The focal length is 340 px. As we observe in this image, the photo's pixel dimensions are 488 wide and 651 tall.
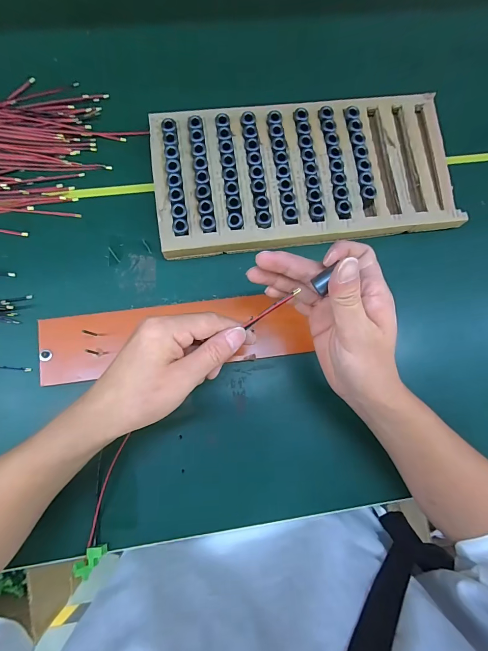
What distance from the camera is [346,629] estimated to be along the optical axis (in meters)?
0.221

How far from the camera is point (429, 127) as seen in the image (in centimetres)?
43.0

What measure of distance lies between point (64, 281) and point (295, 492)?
35.2 cm

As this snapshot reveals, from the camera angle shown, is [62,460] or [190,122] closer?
[62,460]

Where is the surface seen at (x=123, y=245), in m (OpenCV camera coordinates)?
(-0.142, -0.095, 0.398)

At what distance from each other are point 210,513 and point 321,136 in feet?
1.463

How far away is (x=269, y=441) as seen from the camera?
37.5 cm

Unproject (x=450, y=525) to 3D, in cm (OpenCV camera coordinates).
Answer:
(19.5, 18.9, 31.9)

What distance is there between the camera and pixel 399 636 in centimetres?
21.7

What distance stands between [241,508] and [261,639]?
14.6 cm

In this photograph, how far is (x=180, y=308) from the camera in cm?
38.2

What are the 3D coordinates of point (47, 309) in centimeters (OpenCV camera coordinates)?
(-22.2, -1.8, 37.9)

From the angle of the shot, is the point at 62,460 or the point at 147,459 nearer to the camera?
the point at 62,460

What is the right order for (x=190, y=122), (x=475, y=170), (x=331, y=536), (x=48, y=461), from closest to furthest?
(x=48, y=461) → (x=331, y=536) → (x=190, y=122) → (x=475, y=170)

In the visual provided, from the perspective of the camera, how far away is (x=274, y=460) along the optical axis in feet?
1.223

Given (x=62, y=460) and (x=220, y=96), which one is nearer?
(x=62, y=460)

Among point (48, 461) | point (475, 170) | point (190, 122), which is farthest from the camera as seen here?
point (475, 170)

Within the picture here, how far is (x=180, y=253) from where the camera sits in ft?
1.252

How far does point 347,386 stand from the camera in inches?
11.05

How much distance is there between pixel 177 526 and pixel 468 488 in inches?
11.20

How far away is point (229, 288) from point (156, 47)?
1.113 feet

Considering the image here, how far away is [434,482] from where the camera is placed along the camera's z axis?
12.30 inches

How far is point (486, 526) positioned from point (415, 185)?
372 mm
